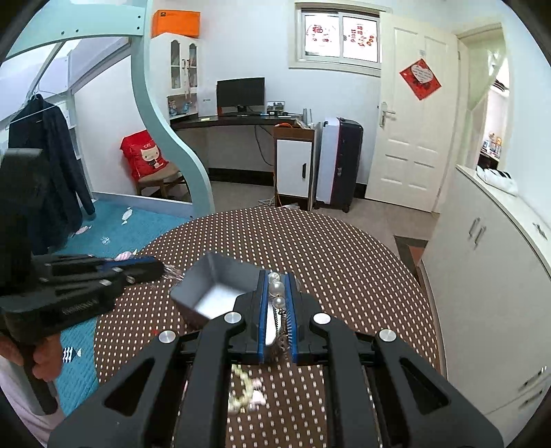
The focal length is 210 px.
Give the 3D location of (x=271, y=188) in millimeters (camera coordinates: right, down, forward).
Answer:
(-37, -395, 2315)

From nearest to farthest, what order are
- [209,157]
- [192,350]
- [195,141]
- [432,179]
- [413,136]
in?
[192,350] < [413,136] < [432,179] < [195,141] < [209,157]

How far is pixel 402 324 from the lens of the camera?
9.95 inches

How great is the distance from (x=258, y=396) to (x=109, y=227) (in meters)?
1.169

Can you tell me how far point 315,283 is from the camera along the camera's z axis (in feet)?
1.089

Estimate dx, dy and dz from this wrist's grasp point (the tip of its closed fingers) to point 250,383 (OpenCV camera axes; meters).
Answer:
(-0.030, 0.145, 0.063)

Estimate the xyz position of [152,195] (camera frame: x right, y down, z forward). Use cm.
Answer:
(-122.7, -28.7, 185.3)

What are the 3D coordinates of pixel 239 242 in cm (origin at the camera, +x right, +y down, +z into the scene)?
(-7.2, 3.5, 42.1)

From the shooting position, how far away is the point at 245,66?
5.596ft

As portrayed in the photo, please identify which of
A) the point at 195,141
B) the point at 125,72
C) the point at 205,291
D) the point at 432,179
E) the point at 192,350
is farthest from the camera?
the point at 195,141

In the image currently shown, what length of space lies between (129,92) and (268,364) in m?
2.084

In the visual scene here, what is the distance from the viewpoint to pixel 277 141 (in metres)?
1.508

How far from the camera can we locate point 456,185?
33.03 inches

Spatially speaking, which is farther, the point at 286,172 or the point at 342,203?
the point at 342,203

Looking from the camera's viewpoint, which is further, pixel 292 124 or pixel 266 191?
pixel 266 191

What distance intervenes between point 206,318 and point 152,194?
2.054m

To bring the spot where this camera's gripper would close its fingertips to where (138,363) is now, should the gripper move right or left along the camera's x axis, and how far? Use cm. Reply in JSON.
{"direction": "left", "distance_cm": 4.5}

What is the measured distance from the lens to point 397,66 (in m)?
1.267

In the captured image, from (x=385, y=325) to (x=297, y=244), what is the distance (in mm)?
227

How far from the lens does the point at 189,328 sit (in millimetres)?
257

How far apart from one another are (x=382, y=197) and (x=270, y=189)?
47.92 inches

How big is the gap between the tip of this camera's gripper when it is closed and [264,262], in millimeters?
247

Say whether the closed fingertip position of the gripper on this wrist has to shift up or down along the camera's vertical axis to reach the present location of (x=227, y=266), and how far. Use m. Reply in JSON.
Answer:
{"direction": "down", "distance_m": 0.024}

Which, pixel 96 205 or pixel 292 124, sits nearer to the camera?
pixel 96 205

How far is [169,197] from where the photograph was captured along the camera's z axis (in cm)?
180.9

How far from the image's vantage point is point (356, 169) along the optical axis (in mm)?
1620

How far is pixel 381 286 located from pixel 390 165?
1.906 m
